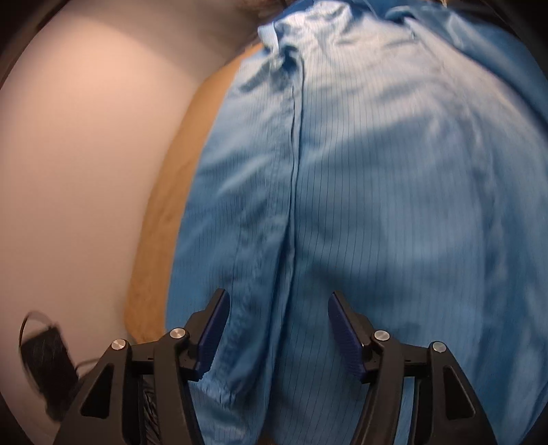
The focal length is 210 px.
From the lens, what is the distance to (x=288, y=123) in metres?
0.192

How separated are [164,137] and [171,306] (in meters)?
0.458

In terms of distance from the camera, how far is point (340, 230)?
0.436 feet

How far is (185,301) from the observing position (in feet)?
0.679

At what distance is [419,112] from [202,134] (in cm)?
36.3

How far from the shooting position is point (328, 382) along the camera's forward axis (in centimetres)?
10.4

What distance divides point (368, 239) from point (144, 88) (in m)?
0.642

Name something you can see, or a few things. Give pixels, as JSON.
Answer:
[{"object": "cable", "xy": [47, 356]}, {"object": "pale wall", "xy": [85, 154]}, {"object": "elastic cuff", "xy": [219, 393]}]

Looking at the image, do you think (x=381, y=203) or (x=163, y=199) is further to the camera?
(x=163, y=199)

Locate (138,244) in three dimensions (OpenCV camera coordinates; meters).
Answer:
(-0.323, 0.032, 0.426)

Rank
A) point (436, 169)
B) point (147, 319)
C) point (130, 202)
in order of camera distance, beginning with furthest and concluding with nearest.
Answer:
point (130, 202) → point (147, 319) → point (436, 169)

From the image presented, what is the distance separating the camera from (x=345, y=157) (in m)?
0.143

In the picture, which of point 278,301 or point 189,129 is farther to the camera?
point 189,129

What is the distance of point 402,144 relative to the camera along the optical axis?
0.387 ft

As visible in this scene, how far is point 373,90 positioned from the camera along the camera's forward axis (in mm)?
142

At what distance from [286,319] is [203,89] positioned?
2.212 feet

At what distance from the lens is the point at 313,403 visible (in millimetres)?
102

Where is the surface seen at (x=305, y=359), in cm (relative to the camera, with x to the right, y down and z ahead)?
(2.2, 8.5, 11.9)
